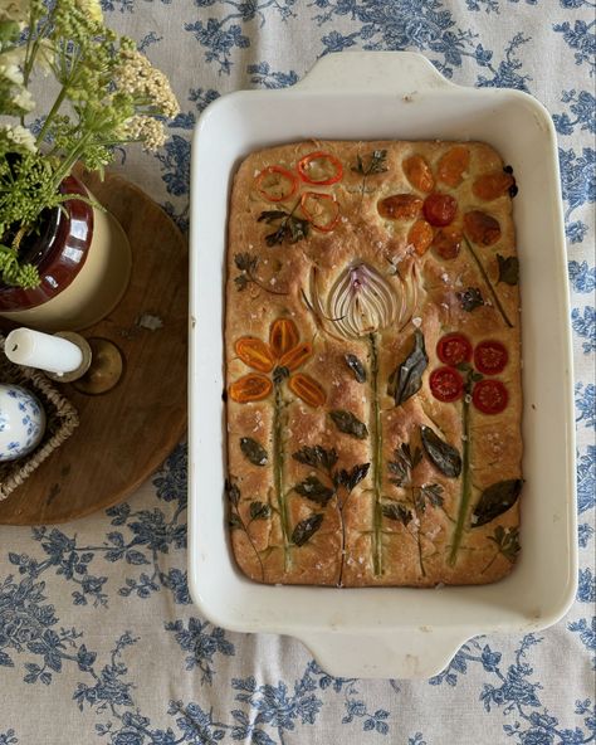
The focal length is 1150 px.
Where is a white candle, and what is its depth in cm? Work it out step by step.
Location: (42, 351)
Edge pixels: (4, 342), (82, 361)
Size in the image = sqrt((82 - 4)^2 + (361 - 342)^2) = 80 px
Physical size: about 4.7 cm
Distance = focal length * physical size / size in the image = 1150 * 4.7 / 80 = 67.6 cm
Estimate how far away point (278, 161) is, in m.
0.779
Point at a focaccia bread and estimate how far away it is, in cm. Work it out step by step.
Location: (372, 364)
Edge pixels: (372, 145), (376, 583)
Size in the image = sqrt((376 - 372)^2 + (583 - 145)^2) = 438 px
Physical size: about 29.1 cm
Distance = focal length * physical size / size in the image = 1150 * 29.1 / 438 = 76.4 cm
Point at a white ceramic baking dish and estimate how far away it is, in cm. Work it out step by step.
Location: (546, 365)
Edge pixels: (380, 53), (405, 677)
Size in the image = sqrt((405 - 380)^2 + (677 - 53)^2) = 625 px
Physical size: about 40.3 cm
Distance = focal length * physical size / size in the image = 1150 * 40.3 / 625 = 74.2 cm
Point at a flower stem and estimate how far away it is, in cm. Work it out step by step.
Location: (376, 459)
Edge pixels: (374, 334), (379, 575)
Size in the image = sqrt((379 - 374)^2 + (575 - 334)^2) = 241 px
Physical size: about 15.9 cm
Distance = focal length * physical size / size in the image = 1150 * 15.9 / 241 = 75.9 cm
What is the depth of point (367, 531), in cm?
75.3
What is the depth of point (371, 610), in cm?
74.0
